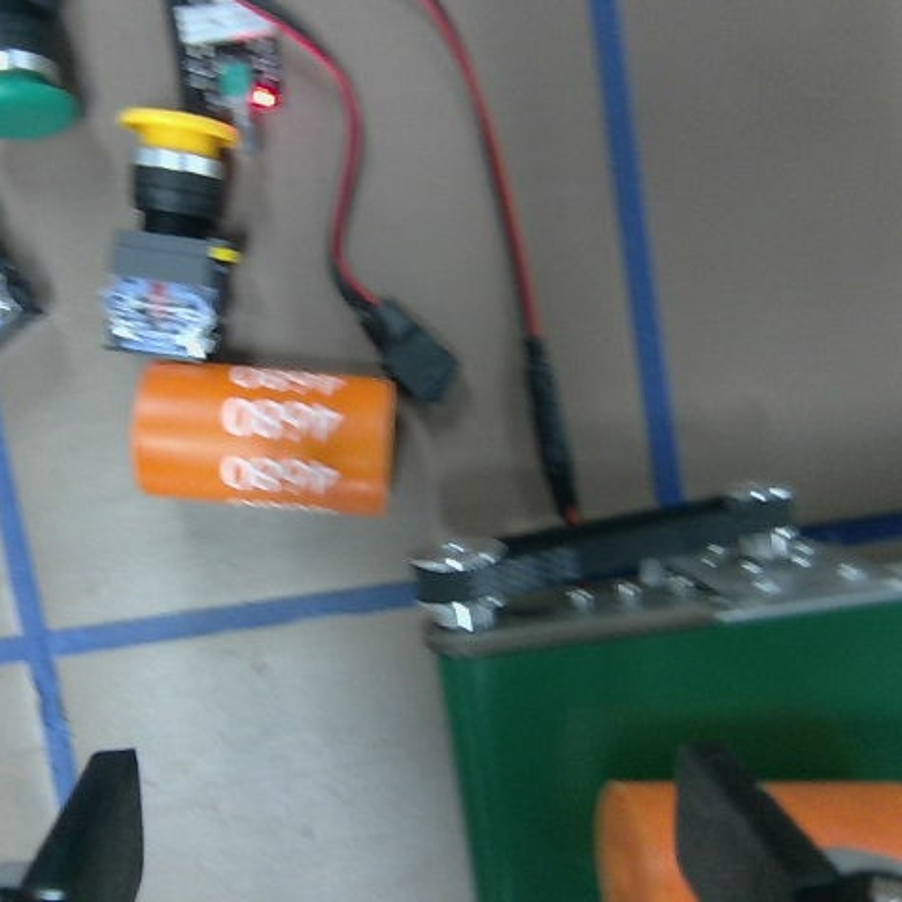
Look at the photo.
The gap between the jaw tips and the plain orange cylinder @ (876, 817) is about 15.4cm.
The fingertips will meet the green button @ (10, 106) after a gripper-frame move of 11.5cm to the left, 15.2cm up and 13.4cm forward.
